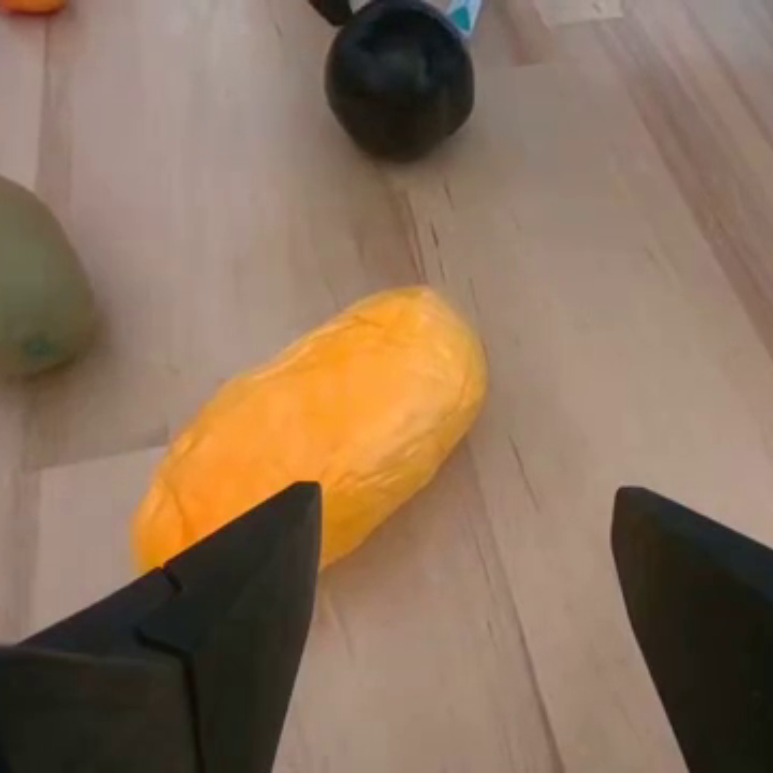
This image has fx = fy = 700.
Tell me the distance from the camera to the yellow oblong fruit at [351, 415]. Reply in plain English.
17.3 centimeters, roughly.

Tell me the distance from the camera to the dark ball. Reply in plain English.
24.9 centimeters, roughly.

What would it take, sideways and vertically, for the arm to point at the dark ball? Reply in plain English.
Shift 1.7 centimeters left and 7.8 centimeters up.

